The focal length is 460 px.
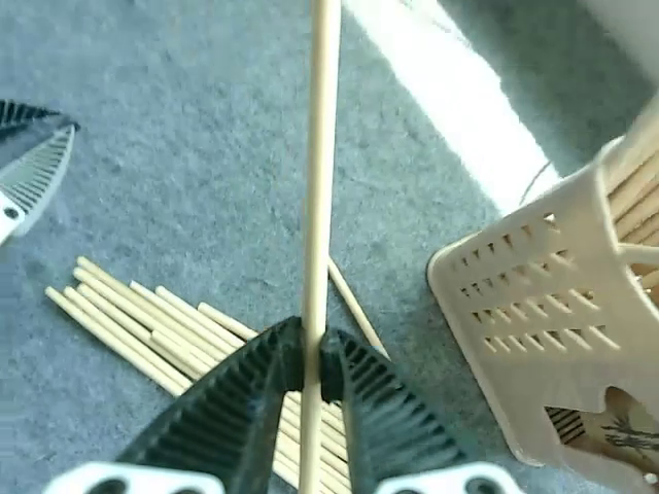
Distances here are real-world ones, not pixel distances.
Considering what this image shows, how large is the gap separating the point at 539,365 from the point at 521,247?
0.213ft

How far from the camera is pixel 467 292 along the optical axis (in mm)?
266

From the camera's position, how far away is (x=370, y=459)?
0.081 metres

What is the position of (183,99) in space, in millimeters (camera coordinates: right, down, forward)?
(-101, -95, 298)

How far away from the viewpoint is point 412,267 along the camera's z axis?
0.304m

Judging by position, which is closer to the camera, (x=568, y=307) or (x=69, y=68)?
(x=568, y=307)

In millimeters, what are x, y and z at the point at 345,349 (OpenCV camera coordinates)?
(1, 26, 117)

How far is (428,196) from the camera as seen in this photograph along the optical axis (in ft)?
1.043

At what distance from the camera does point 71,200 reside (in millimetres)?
272

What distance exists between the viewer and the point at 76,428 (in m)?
0.245

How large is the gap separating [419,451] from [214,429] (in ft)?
0.124

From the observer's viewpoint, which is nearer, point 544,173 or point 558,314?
point 558,314

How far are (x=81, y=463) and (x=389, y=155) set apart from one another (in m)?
0.255

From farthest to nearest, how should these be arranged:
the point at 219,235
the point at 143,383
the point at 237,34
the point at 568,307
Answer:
the point at 237,34 > the point at 219,235 > the point at 143,383 > the point at 568,307

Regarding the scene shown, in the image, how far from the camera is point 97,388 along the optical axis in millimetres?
251

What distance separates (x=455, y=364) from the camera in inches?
11.59

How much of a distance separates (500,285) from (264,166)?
163mm

